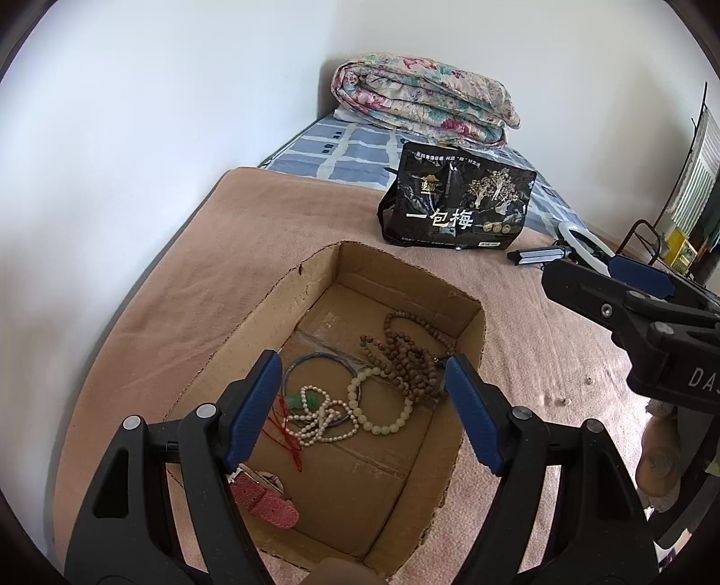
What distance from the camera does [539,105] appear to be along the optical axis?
1.088 metres

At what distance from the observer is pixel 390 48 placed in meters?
1.037

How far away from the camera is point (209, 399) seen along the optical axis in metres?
0.169

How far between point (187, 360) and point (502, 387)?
0.324 m

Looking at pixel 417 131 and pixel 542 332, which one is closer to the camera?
pixel 542 332

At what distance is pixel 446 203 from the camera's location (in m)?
0.365

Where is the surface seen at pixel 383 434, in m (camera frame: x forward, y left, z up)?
(0.205, -0.018, -0.124)

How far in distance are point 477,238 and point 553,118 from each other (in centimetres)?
148.4

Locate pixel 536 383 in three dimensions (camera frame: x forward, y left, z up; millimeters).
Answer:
(263, -206, -117)

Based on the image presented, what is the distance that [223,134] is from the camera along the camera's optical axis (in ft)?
1.303

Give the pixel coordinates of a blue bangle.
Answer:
[311, 359]

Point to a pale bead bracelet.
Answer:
(382, 405)

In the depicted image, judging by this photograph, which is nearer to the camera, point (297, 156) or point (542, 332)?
point (542, 332)

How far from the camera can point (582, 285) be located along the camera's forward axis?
0.084m

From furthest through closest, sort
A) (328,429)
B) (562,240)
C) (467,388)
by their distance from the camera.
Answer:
(562,240) → (328,429) → (467,388)

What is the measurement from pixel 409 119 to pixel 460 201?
744 mm

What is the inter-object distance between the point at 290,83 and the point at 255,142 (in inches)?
9.37

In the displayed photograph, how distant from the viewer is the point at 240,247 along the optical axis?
0.340 metres

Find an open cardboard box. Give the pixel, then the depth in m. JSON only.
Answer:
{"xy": [252, 315], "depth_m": 0.201}

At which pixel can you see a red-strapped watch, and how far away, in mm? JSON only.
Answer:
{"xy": [265, 495], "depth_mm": 116}

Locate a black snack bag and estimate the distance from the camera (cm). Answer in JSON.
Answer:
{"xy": [454, 206], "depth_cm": 37.0}

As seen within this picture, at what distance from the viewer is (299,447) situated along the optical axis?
18.6cm
